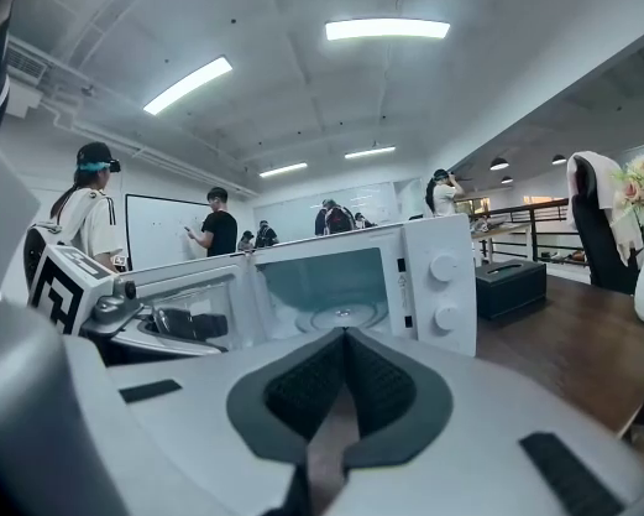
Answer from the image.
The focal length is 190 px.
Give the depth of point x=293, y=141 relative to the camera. 177.0in
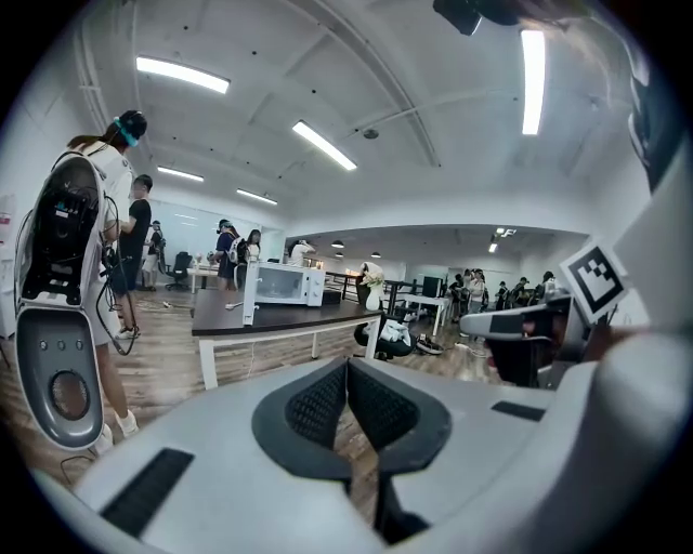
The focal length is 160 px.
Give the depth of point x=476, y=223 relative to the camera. 92.7in
